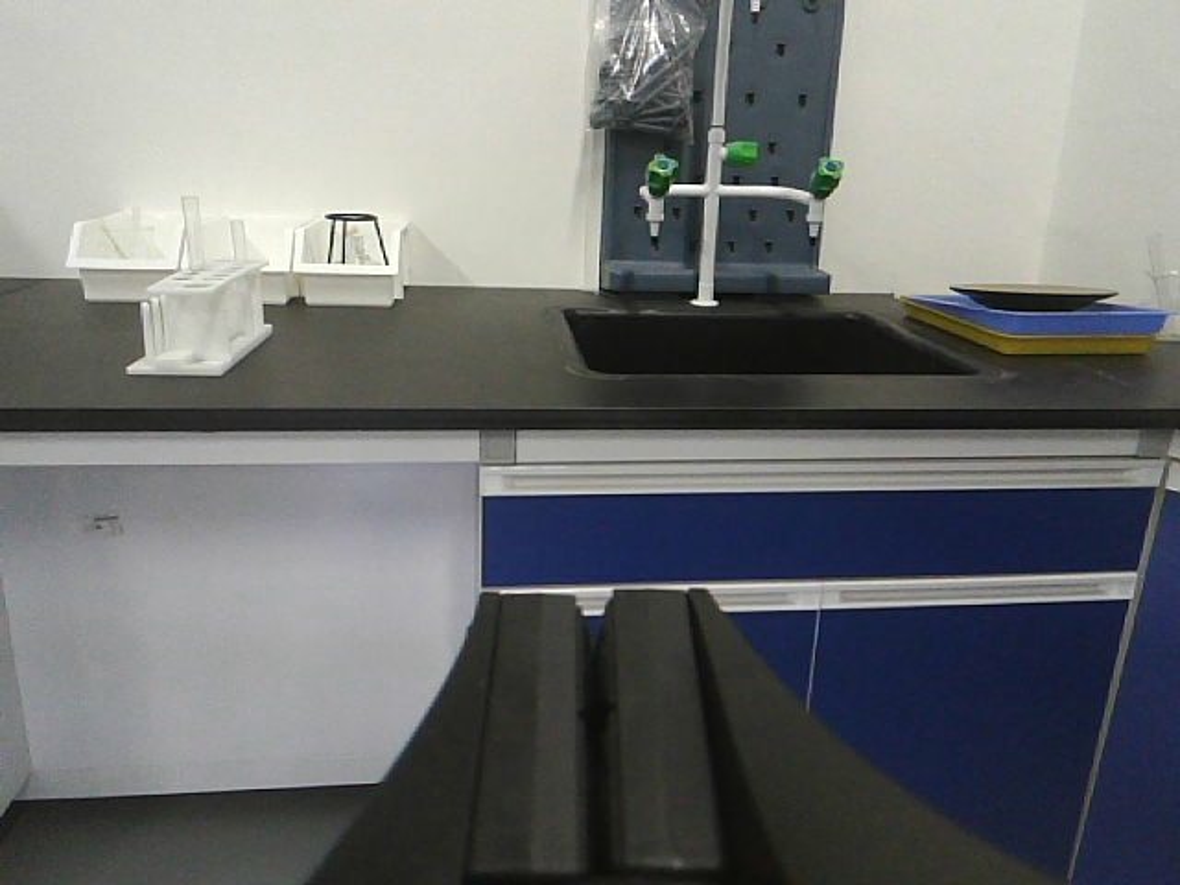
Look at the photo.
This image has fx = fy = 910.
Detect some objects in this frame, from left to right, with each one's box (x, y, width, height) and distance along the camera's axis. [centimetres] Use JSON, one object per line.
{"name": "white plastic rack", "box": [127, 260, 146, 116], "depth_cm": 101.6}
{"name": "white plastic tray", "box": [291, 219, 116, 89], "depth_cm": 140.0}
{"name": "black sink", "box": [564, 310, 411, 66], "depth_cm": 148.4}
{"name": "clear plastic bag", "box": [590, 0, 120, 136], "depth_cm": 149.4}
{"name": "blue pegboard drying rack", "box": [599, 0, 244, 293], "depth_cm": 157.9}
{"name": "white lab faucet", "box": [640, 0, 203, 306], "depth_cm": 129.2}
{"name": "yellow plastic tray", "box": [898, 299, 258, 55], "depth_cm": 127.1}
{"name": "blue plastic tray", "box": [905, 295, 264, 41], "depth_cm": 126.4}
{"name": "black shallow bowl", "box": [950, 284, 167, 28], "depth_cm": 136.8}

